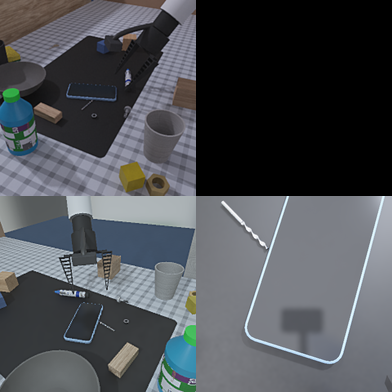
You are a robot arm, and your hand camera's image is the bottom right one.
Input: Distance of the phone @ 314,275 from the lens, in centimeters?
Output: ~14.5 centimetres
Input: For the log: distance between pixel 385,375 and pixel 367,293, in centimeters?
Output: ~5.9 centimetres
Input: Distance, pixel 216,254 to the phone @ 314,275, in centimeters?
Output: ~7.9 centimetres
Input: How far do you reckon pixel 319,300 is from pixel 286,265, in centimeters?
Output: ~3.5 centimetres
Input: Work out how far pixel 351,245 is from the camera's viewpoint. Report lengths in centimeters.
Output: ~14.6 centimetres
Input: Distance between pixel 292,308 and pixel 351,245 please
Report lengths in centimeters.
Output: ~6.3 centimetres
